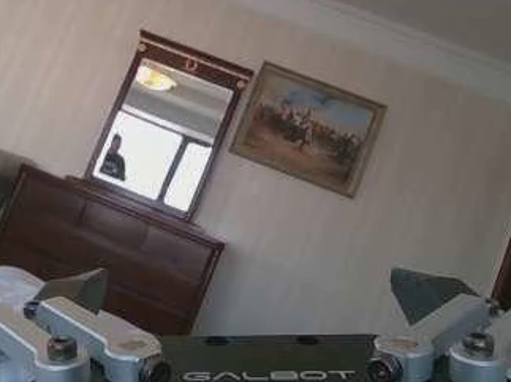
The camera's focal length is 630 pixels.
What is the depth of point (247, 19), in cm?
391.0
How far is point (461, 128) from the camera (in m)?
3.779
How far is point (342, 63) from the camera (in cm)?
385.4
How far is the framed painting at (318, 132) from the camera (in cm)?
380.4
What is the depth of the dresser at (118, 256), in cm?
333.2
